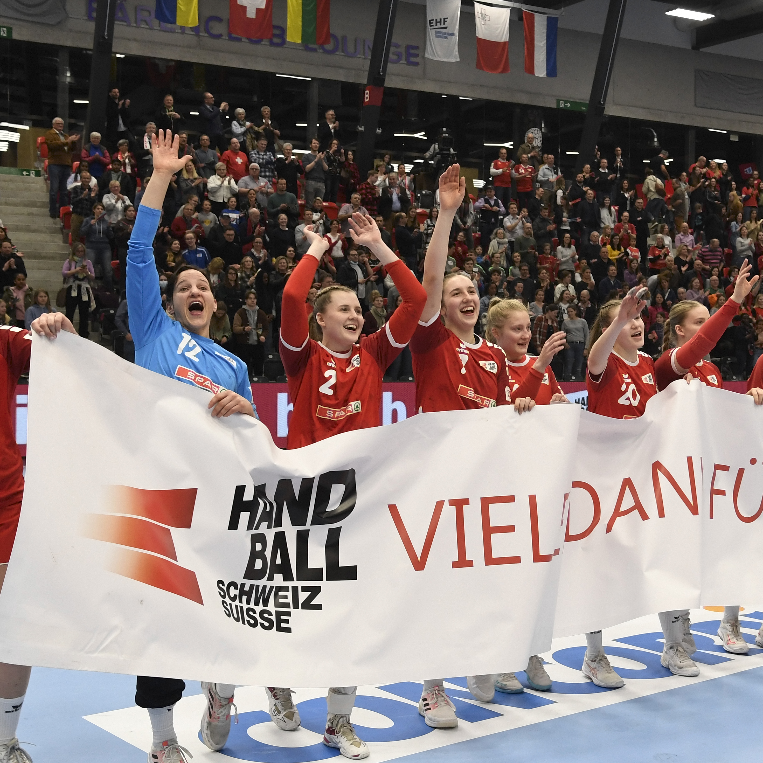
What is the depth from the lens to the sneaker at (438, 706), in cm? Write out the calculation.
Edges: (438, 685), (438, 728)
Real size parallel to the image plane ≈ 17.3 cm
Apparent size = 728 − 685 = 43 px
Focal length ≈ 1360 px
Depth = focal length × real size / apparent size = 1360 × 17.3 / 43 = 547.2 cm
